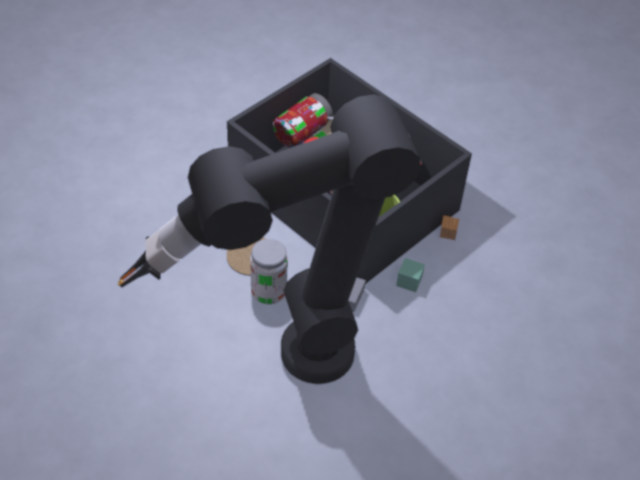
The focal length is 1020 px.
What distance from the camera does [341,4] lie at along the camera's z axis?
8.579ft

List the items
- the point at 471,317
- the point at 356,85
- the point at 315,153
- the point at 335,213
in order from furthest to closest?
the point at 356,85
the point at 471,317
the point at 335,213
the point at 315,153

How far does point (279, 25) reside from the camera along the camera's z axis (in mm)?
2549

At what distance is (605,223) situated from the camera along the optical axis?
7.078 feet

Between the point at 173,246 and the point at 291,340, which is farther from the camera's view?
the point at 291,340

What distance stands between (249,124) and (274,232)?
0.757 ft

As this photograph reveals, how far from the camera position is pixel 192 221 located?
1.51 meters

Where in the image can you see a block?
[357, 293]

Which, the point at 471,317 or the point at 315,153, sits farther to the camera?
the point at 471,317

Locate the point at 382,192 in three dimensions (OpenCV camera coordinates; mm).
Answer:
(93, -71, 1522)

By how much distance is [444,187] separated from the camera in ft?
6.67

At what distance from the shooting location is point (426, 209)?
2.03m

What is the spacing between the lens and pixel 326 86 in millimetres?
2248

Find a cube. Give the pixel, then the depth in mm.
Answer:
[410,275], 1991 mm

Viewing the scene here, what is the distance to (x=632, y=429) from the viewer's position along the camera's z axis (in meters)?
1.83

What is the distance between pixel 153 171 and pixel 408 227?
580 millimetres

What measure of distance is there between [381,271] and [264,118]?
41.1 cm

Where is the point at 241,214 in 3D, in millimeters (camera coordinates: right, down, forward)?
(-114, -37, 1484)

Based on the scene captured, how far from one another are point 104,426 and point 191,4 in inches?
48.11
